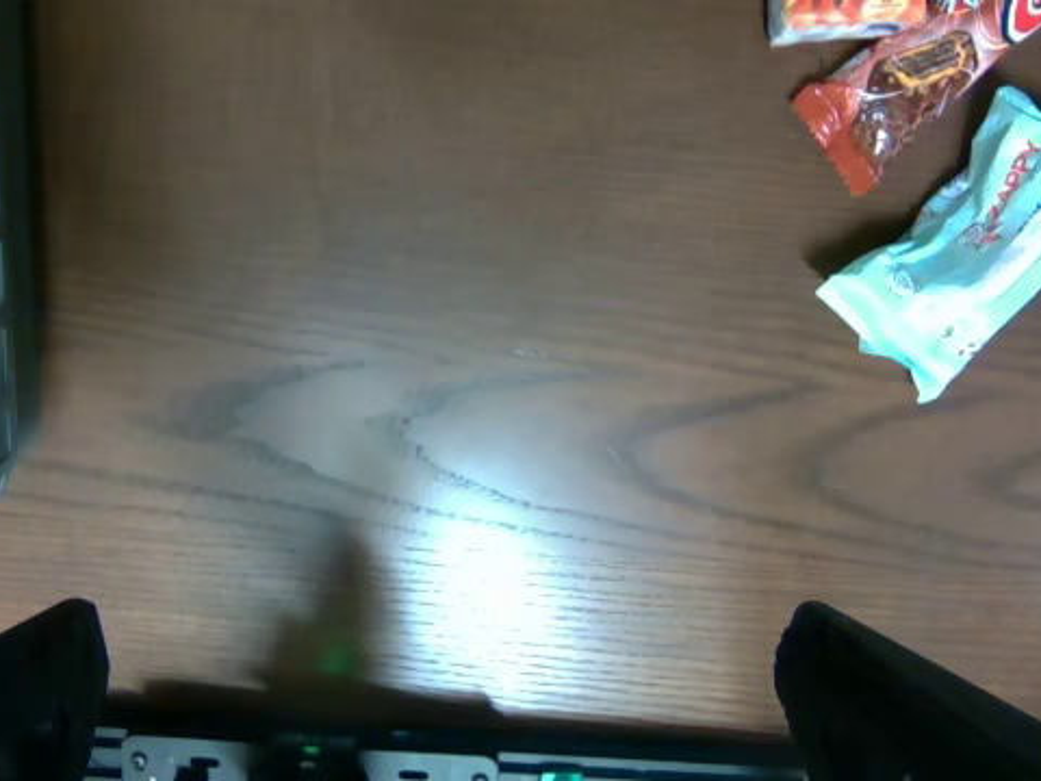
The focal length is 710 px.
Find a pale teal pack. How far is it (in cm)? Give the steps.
Location: (933, 293)
Opposite edges: (934, 198), (1037, 291)
Apparent size = √((1037 - 934)² + (291 - 198)²) = 139 px
Actual size ≈ 5.6 cm
Depth = focal length · actual size / apparent size = 710 · 5.6 / 139 = 28.6 cm
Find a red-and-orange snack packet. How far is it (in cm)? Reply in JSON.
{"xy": [864, 109], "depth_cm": 29.5}
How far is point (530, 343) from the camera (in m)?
0.34
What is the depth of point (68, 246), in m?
0.33
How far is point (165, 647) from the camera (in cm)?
38.8
